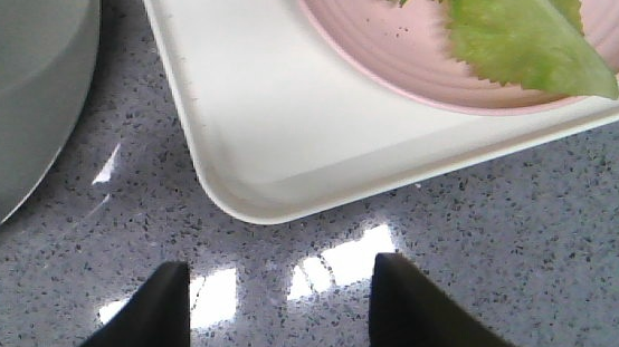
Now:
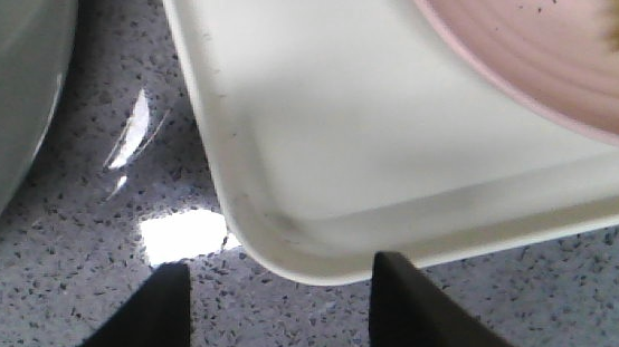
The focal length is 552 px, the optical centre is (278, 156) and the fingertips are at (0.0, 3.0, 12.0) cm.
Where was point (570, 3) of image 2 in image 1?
[415, 31]
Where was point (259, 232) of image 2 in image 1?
[224, 192]
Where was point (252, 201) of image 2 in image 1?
[217, 172]
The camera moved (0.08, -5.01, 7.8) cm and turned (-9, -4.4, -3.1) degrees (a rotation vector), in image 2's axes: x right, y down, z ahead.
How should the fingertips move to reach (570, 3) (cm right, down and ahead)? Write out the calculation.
Same point in image 1: (415, 31)
Lens distortion: small
Without the rotation = (415, 31) rotated by (9, 4.4, 3.1) degrees = (479, -59)
Shift in x = 479 - 570 = -91 px
Pixels from centre = 479 - 278 = 201 px
Depth = (focal length × move right - pixels from centre × move ahead) / shift = (552 × 0.08 - 201 × 7.8) / (-91) = (44.16 - 1567.8) / (-91) = -1523.64 / (-91) = 16.7 cm
Right of the camera = (x - centre x) × depth / focal length = (570 - 278) × 16.7 / 552 = 8.8 cm
Down from the camera = (y - centre y) × depth / focal length = (3 - 156) × 16.7 / 552 = -4.6 cm
From the fingertips = (right, down, depth) - fingertips = (8.8, -4.6, 16.7) - (0.0, 3.0, 12.0) = (8.8, -7.6, 4.7) cm
Between the fingers? no
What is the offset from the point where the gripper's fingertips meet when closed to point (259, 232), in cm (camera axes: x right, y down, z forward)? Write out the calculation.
Same point in image 1: (224, 192)
Lens distortion: small
Without the rotation = (224, 192) rotated by (9, 4.4, 3.1) degrees = (267, 103)
Shift in y = 103 - 232 = -129 px
Pixels from centre = 103 - 156 = -53 px
Depth = (focal length × move down - pixels from centre × move ahead) / shift = (552 × (-5.01) - (-53) × 7.8) / (-129) = (-2765.52 - (-413.4)) / (-129) = -2352.12 / (-129) = 18.2 cm
Right of the camera = (x - centre x) × depth / focal length = (259 - 278) × 18.2 / 552 = -0.6 cm
Down from the camera = (y - centre y) × depth / focal length = (232 - 156) × 18.2 / 552 = 2.5 cm
From the fingertips = (right, down, depth) - fingertips = (-0.6, 2.5, 18.2) - (0.0, 3.0, 12.0) = (-0.6, -0.5, 6.2) cm
Between the fingers? no
